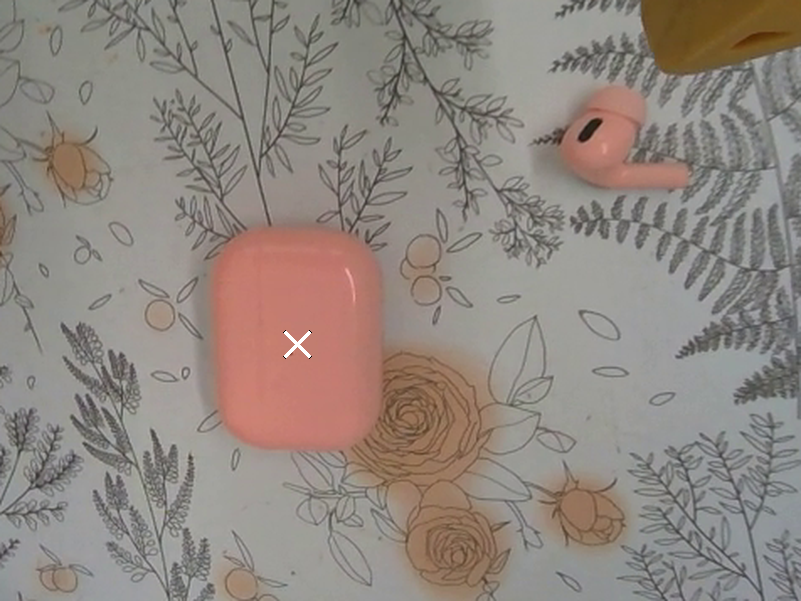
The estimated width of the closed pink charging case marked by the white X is 44 mm.
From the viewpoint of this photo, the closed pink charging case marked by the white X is 167 mm away.
